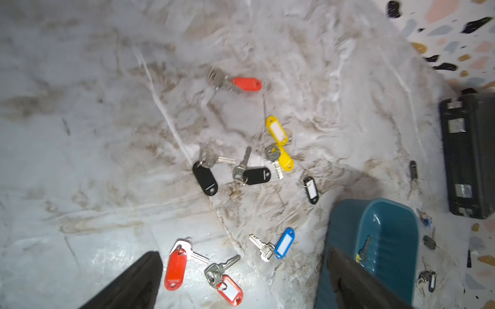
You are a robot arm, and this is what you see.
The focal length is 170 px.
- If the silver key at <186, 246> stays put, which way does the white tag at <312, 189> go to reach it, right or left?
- left
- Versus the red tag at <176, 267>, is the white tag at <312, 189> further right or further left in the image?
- right
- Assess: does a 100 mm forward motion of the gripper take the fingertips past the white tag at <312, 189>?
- no
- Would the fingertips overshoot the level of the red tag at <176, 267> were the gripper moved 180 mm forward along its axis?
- yes
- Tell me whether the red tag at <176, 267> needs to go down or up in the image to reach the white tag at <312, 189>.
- up
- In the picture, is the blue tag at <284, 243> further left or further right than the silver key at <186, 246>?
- right
